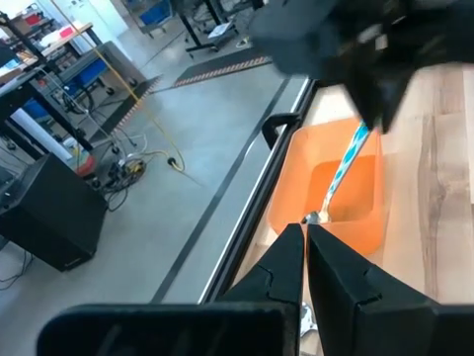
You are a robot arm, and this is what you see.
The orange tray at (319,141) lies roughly 39 centimetres from the fingertips.
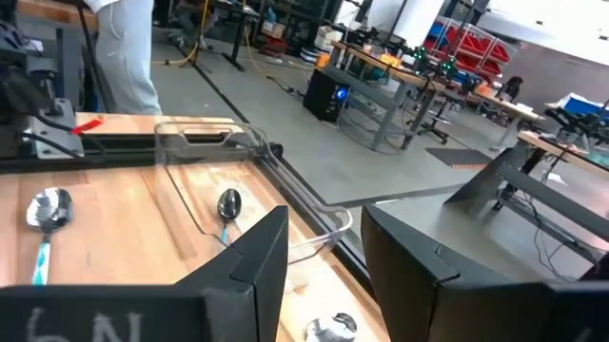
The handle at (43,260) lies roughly 34 centimetres from the fingertips.
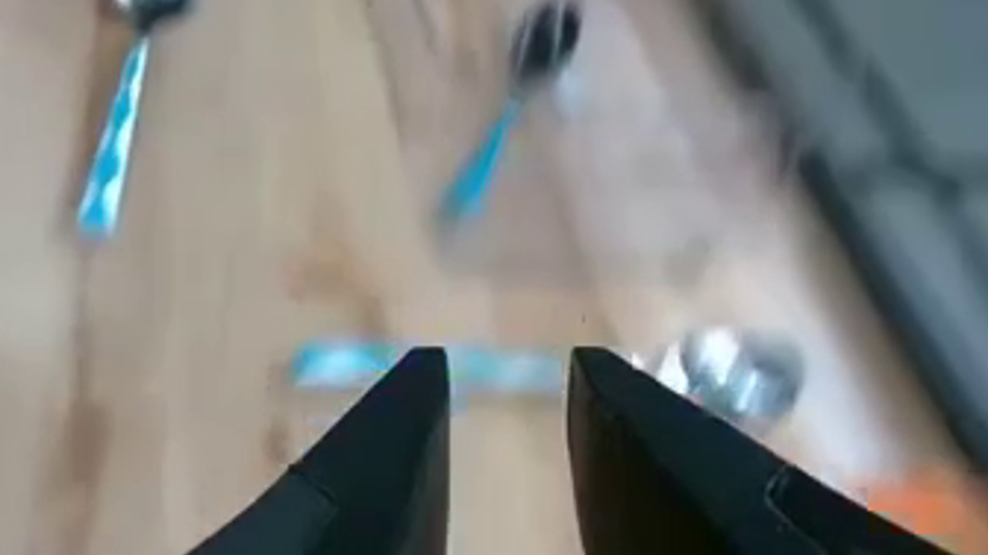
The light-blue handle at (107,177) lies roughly 33 centimetres from the fingertips.
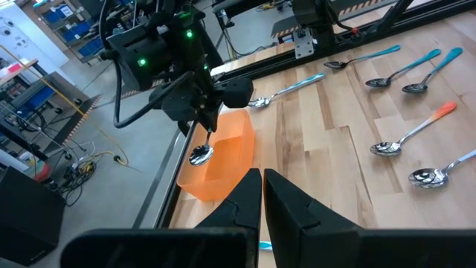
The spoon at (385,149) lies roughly 34 centimetres from the fingertips.
